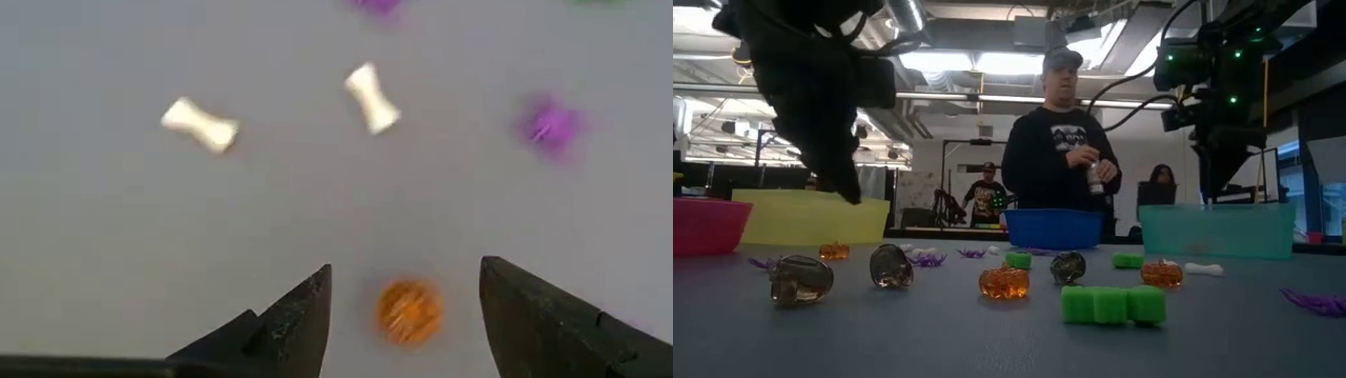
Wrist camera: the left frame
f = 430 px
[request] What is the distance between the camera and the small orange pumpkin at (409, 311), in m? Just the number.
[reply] 0.148
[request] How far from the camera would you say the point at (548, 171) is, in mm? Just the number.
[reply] 168
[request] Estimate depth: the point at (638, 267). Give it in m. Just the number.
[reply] 0.164
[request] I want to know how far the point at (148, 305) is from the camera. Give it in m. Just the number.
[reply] 0.151
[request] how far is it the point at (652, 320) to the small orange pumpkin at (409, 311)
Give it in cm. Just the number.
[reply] 10.2
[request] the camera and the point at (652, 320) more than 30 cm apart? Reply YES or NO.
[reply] NO.
